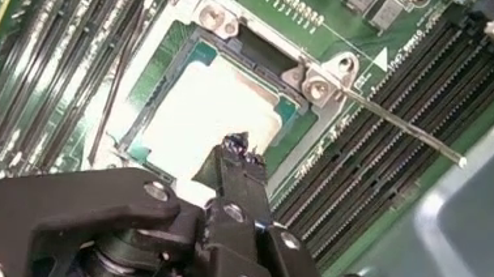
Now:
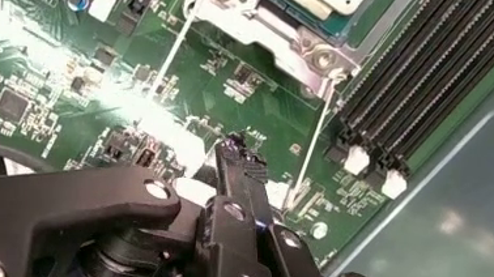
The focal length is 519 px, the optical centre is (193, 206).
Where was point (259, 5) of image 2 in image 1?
hidden
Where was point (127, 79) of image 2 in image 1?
hidden
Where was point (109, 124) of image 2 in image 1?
hidden
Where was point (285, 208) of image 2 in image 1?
out of view
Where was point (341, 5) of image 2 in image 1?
hidden
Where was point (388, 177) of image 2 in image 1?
out of view
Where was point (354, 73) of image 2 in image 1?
hidden
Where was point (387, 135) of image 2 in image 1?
out of view
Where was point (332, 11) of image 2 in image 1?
hidden
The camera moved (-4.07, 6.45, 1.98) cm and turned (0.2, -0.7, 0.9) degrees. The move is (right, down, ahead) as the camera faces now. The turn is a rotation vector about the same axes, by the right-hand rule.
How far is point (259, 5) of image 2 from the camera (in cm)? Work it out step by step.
Match in image 1: hidden, so can't triangulate
Depth ≈ 19.0 cm
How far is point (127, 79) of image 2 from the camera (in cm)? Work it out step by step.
Match in image 1: hidden, so can't triangulate
Depth ≈ 21.0 cm
